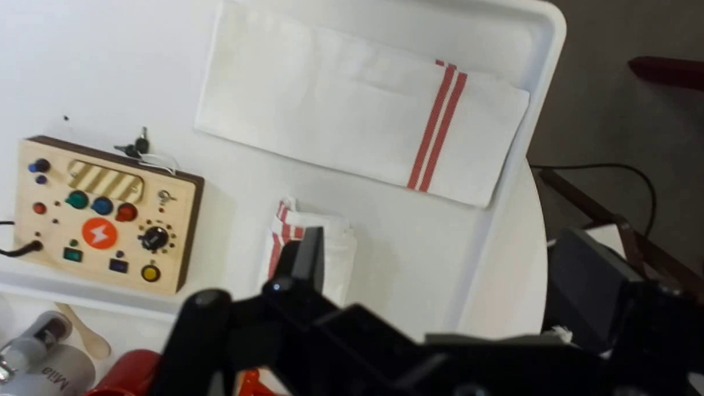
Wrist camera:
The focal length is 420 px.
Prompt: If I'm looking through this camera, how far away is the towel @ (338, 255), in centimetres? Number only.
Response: 48.7

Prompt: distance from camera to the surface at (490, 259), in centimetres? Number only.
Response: 51.9

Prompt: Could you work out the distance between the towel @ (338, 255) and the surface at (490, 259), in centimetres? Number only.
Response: 18.9

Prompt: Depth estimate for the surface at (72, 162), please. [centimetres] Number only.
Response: 47.0

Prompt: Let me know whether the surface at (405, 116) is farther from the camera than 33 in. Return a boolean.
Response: false

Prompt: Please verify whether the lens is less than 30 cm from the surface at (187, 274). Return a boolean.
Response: false

